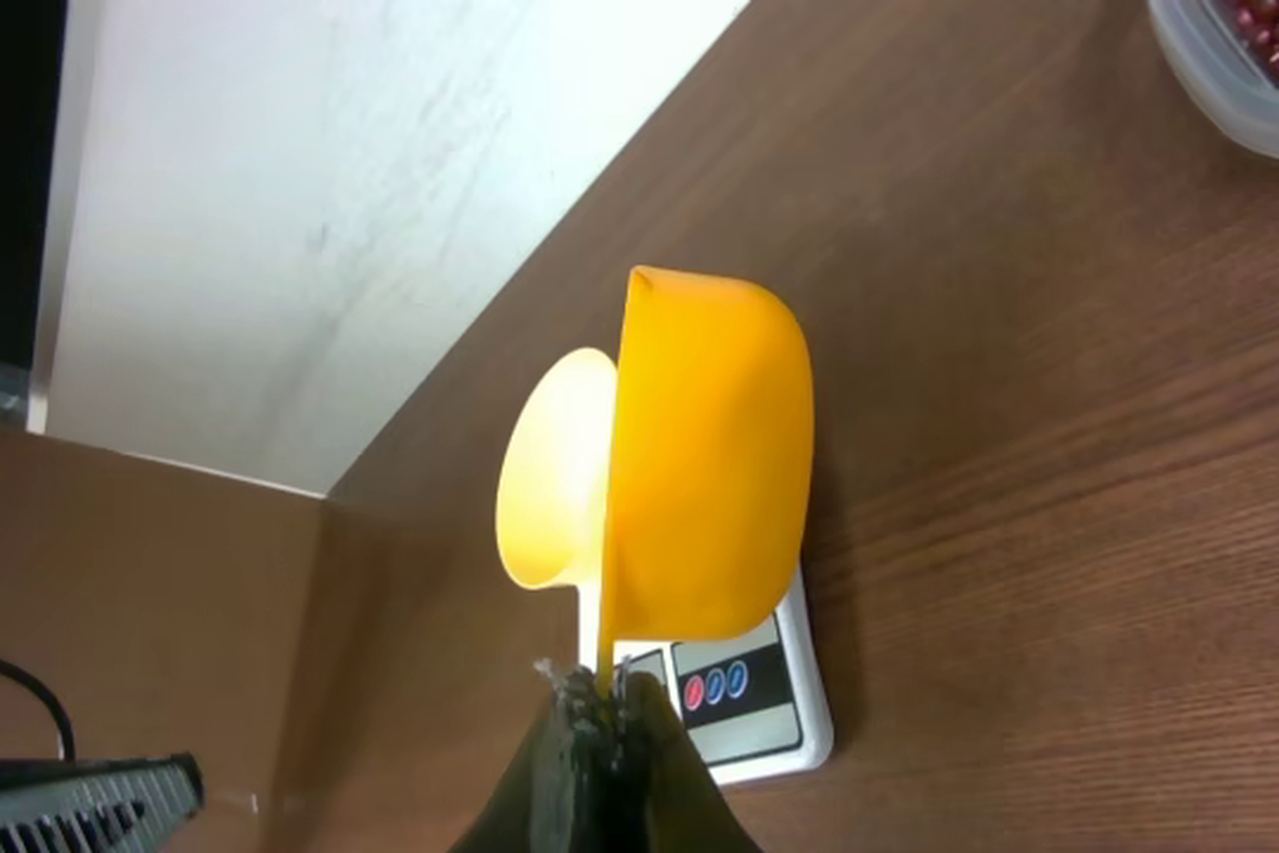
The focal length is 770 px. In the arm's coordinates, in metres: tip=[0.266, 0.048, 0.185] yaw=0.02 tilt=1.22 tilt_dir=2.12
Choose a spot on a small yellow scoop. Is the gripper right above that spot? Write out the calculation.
Small yellow scoop: pixel (654, 482)
Where the gripper would land: (1248, 791)
Error right in the picture ≈ 0.008 m (as if seen from straight overhead; perspective puts the point's pixel left of the landing spot)
Error up in the picture ≈ 0.028 m
Picture right, in the arm's axes = (cos(yaw), sin(yaw)) = (cos(0.02), sin(0.02)) = (1.000, 0.020)
Picture up, in the arm's axes = (-sin(yaw), cos(yaw)) = (-0.020, 1.000)
Move = error right × picture right + error up × picture up = 0.008 × (1.000, 0.020) + 0.028 × (-0.020, 1.000) = (0.007, 0.028) m
New position = tip + move = (0.266, 0.048) + (0.007, 0.028) = (0.273, 0.076) m
Distance to move = √(0.007² + 0.028²) = 0.029 m
Lined up (within 0.02 m)? 0.029 ≥ 0.02, so no
